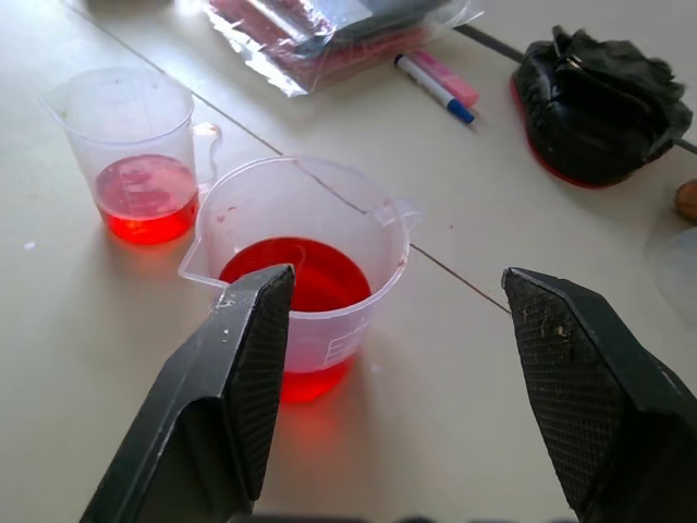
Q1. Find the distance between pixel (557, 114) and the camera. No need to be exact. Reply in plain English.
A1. It's roughly 0.40 m from the lens.

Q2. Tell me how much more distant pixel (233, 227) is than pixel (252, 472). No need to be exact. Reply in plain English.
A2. Depth difference is 0.15 m.

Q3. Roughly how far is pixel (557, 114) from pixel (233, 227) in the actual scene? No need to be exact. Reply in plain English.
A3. Best guess: 0.34 m.

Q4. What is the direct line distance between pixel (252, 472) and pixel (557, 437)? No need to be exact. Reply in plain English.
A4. Somewhere around 0.05 m.

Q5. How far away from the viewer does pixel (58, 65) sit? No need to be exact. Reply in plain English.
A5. It's 0.39 m away.

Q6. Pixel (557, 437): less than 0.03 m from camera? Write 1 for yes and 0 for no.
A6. 0

